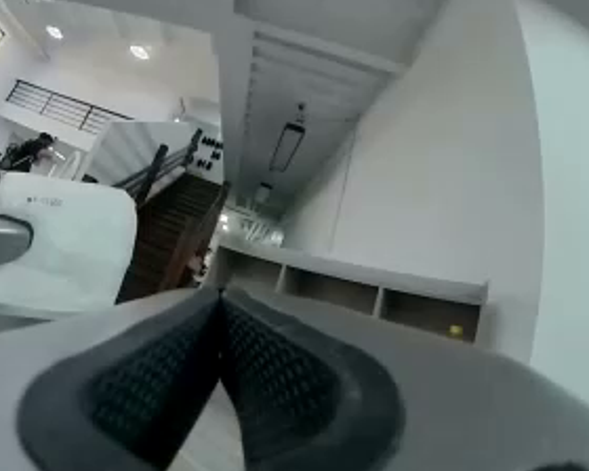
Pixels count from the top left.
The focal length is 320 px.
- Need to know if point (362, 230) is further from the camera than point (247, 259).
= Yes
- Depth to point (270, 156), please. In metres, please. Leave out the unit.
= 4.15
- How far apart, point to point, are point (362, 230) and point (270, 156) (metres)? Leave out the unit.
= 2.42
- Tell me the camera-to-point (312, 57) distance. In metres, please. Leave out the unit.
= 2.20
